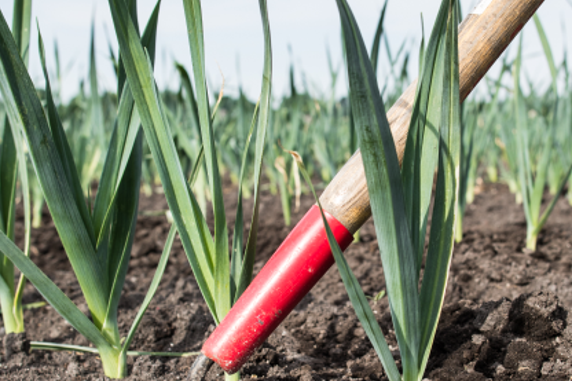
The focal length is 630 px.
more distant: the red hoe handle grip at <275, 290> or point <483, 321> = point <483, 321>
point <558, 343> z-depth = 530 mm
point <219, 264> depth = 478 mm
measured depth of point <14, 83> = 440 mm
